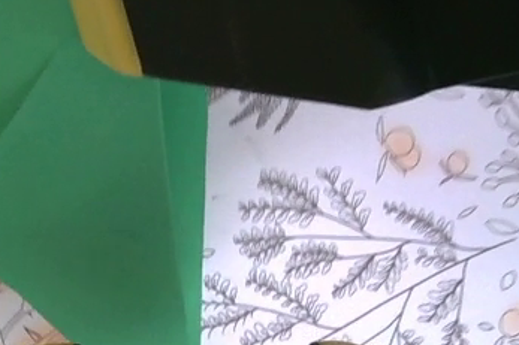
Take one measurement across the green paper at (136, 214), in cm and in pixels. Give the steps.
True size ≈ 7.4 cm
Endpoints: (58, 326), (206, 116)
Apparent size = √((206 - 58)² + (326 - 116)²) = 257 px
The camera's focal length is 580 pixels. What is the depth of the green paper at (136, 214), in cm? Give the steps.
Depth = focal length · true size / apparent size = 580 · 7.4 / 257 = 16.7 cm
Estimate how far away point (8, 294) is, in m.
0.16
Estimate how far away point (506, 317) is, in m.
0.18
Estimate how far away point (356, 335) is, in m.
0.18
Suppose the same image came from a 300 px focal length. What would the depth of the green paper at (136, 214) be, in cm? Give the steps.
Depth = focal length · true size / apparent size = 300 · 7.4 / 257 = 8.6 cm
